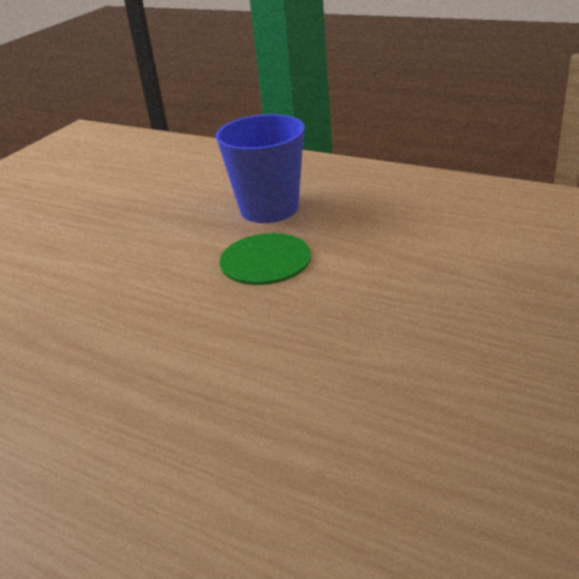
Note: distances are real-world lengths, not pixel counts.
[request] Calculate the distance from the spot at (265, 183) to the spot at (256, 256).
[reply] 7.9 centimetres
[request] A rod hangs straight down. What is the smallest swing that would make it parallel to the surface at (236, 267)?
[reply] 90°
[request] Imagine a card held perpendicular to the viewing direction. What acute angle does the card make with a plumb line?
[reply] 34°
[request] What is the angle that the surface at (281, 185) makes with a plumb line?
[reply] 9°
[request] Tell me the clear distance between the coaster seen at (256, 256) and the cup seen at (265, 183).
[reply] 2.7 centimetres
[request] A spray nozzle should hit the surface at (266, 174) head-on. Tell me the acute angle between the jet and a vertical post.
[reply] 81°
